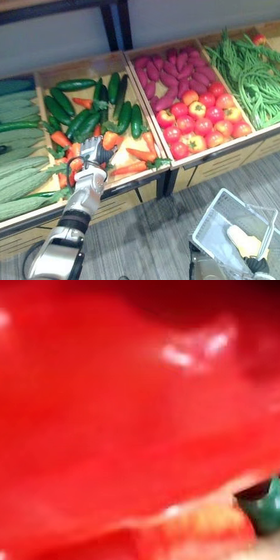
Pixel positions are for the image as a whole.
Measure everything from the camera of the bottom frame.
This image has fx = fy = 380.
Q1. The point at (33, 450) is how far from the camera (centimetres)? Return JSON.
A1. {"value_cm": 7.4}

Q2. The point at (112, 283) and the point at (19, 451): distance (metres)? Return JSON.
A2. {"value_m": 0.037}

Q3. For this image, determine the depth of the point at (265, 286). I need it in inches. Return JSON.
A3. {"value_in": 2.8}

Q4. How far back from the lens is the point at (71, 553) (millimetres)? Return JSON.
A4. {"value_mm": 86}

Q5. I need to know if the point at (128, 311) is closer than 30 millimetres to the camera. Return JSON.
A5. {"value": false}

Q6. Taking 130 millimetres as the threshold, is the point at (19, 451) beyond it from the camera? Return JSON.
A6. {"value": false}

